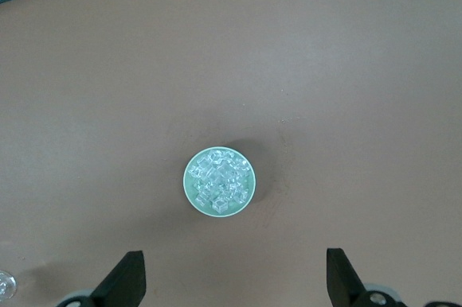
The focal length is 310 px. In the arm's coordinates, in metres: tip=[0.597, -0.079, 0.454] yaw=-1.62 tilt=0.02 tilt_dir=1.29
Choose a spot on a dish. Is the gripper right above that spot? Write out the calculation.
Dish: at (221, 181)
Where the gripper would land: (253, 147)
Offset right in the picture ≈ -0.062 m
Offset up in the picture ≈ -0.059 m
Picture right, in the arm's axes = (cos(yaw), sin(yaw)) = (cos(-1.62), sin(-1.62)) = (-0.049, -0.999)
Picture up, in the arm's axes = (-sin(yaw), cos(yaw)) = (0.999, -0.049)
Move = offset right × picture right + offset up × picture up = -0.062 × (-0.049, -0.999) + (-0.059) × (0.999, -0.049) = (-0.056, 0.065) m
Goal = tip + move = (0.597, -0.079) + (-0.056, 0.065) = (0.541, -0.014) m
Distance to move = √((-0.056)² + 0.065²) = 0.086 m
Lined up (within 0.02 m)? 0.086 ≥ 0.02, so no
